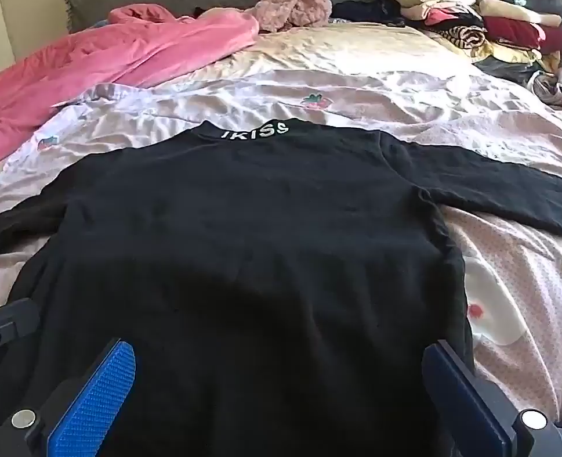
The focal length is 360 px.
I'd like to know which is nearer the camera: pixel [3, 144] or pixel [369, 203].
pixel [369, 203]
Pixel [138, 96] or pixel [558, 129]: which one is nearer the camera?
pixel [558, 129]
does pixel [541, 362] sit further than 30cm away from the lens
No
Distance, pixel [267, 439] to pixel [541, 362], in centimetres?
19.1
